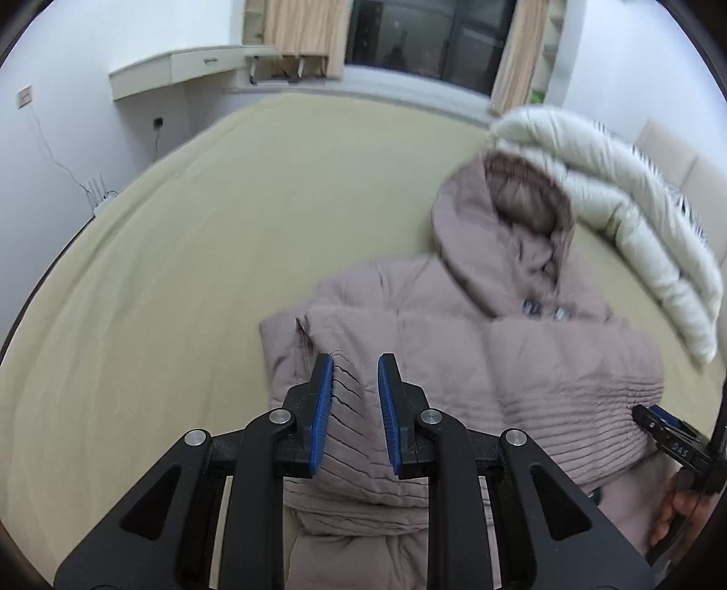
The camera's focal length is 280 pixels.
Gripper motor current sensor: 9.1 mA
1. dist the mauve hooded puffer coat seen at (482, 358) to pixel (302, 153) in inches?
About 19.8 inches
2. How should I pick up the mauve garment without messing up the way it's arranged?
Support it from underneath on both sides and lift slowly, so the sleeves stay in place across the front.
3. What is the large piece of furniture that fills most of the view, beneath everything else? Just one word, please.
Bed
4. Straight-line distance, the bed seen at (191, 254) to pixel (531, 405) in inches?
About 14.2 inches
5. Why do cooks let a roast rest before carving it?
Resting lets the juices settle back through the meat, so less runs out when it's cut.
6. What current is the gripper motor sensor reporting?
The gripper motor sensor reports 9.1 mA.
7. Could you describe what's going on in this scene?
A mauve hooded garment is laid out on a bed with a pale yellowish-beige cover, with its sleeves brought across the front. A gripper with blue-edged fingers is in the foreground, and a hand holding a similar device is at the right edge. Behind the bed are white walls, curtains and a dark window.
